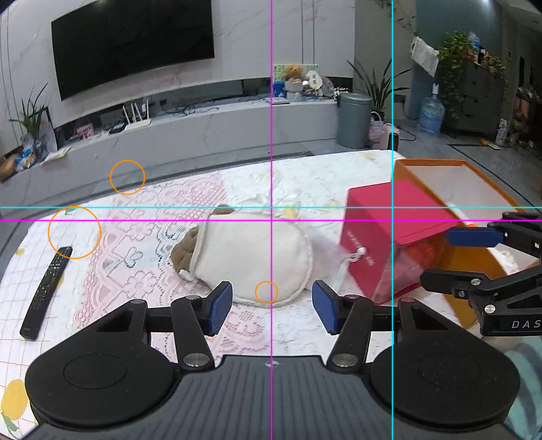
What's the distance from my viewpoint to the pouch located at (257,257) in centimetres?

31.5

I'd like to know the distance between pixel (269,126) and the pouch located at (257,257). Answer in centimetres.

162.0

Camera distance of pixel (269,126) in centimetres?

173.9

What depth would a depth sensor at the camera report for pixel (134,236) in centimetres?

45.7

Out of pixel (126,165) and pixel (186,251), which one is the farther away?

pixel (126,165)

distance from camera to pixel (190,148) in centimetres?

167.4

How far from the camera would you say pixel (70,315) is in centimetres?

30.6

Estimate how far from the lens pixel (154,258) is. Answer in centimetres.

41.2

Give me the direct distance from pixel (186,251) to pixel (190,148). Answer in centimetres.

151.8

